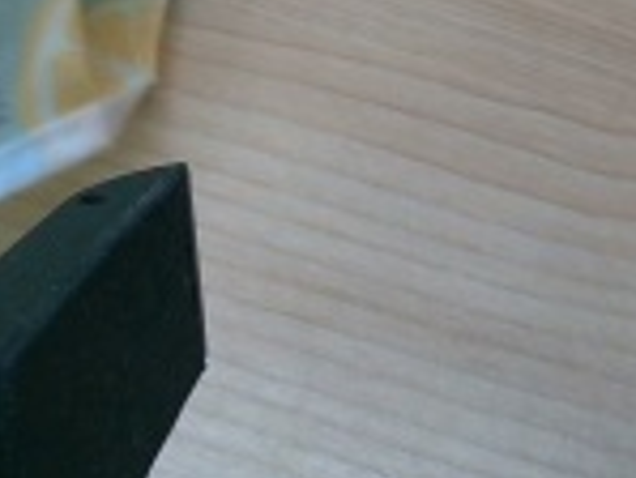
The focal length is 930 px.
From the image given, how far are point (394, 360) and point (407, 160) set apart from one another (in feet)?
0.127

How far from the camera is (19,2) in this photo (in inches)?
6.11

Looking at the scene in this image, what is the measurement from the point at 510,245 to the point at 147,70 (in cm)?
7.9

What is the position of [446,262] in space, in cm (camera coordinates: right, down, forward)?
(2.2, 0.4, 15.8)

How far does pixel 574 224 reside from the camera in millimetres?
158

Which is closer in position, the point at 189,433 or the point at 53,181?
the point at 189,433

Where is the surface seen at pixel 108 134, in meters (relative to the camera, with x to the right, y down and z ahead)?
(-0.036, -0.019, 0.170)

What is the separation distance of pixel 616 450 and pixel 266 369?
0.056 metres

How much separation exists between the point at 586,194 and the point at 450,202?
0.025 meters

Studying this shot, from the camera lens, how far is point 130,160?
6.98 inches

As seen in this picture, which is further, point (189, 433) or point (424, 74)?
point (424, 74)

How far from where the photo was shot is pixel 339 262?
0.528 ft

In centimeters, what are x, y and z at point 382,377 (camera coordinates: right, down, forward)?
(1.1, 2.2, 15.0)

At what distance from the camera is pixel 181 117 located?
18.0 cm

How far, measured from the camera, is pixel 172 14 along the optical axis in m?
0.194

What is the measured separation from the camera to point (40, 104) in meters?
0.158

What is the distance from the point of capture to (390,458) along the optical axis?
5.64 inches

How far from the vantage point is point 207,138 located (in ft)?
0.582

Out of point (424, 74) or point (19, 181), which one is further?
point (424, 74)

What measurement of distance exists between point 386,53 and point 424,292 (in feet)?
0.174

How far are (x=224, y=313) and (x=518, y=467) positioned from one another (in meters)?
0.054
